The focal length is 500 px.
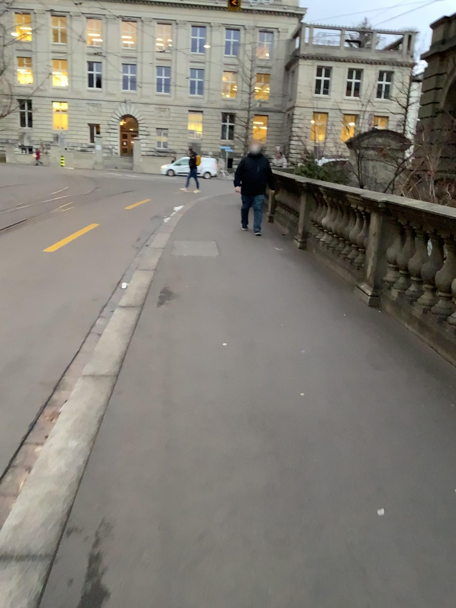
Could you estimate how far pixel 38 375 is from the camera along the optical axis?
348cm

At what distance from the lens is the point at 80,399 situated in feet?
9.80

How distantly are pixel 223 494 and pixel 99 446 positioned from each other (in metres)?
0.71

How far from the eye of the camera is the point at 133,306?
4797 millimetres

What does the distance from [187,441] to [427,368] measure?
190 centimetres

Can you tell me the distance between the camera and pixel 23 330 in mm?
4324

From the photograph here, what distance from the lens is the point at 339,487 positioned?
2256 millimetres

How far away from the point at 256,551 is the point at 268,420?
3.18ft

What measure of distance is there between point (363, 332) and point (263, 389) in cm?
141

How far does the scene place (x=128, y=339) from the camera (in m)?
3.96

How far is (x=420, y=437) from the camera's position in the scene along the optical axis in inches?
105

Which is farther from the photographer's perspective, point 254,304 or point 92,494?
point 254,304

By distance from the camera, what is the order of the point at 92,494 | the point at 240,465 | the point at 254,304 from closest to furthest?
the point at 92,494, the point at 240,465, the point at 254,304

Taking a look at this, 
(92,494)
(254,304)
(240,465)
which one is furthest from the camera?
(254,304)

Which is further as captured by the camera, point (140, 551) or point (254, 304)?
point (254, 304)

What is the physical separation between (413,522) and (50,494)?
154 cm

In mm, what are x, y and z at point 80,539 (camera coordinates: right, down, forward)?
(-564, 932, 1936)

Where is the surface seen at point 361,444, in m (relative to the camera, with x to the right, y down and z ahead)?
(0.69, 0.76, 2.59)

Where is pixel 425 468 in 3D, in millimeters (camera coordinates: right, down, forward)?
(950, 818, 2408)

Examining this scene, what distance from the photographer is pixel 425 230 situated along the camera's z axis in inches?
165

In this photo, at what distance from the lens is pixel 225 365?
3.49 meters

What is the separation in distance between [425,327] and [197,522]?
2672 millimetres

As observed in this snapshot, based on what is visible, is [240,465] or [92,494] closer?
[92,494]
